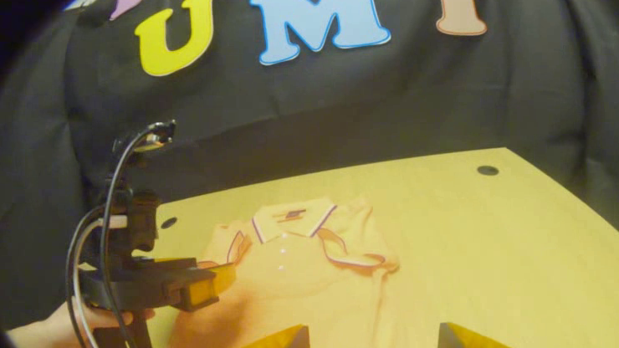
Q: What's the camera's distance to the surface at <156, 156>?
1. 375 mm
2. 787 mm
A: 2. 787 mm
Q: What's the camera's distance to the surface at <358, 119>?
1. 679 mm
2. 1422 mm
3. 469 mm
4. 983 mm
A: 1. 679 mm
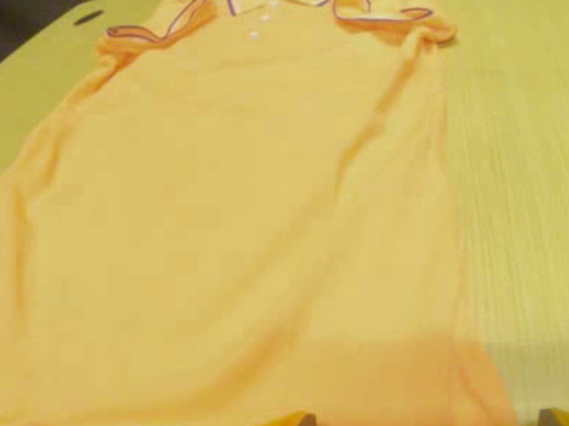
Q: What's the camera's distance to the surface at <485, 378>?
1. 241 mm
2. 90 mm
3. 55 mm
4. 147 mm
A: 4. 147 mm
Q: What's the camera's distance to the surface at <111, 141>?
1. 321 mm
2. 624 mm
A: 1. 321 mm
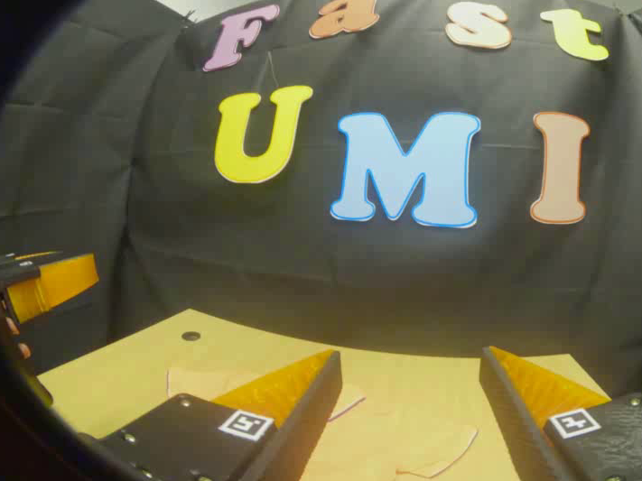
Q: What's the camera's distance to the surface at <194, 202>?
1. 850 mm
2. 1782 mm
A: 1. 850 mm
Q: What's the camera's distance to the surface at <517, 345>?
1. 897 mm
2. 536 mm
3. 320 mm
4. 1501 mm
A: 2. 536 mm
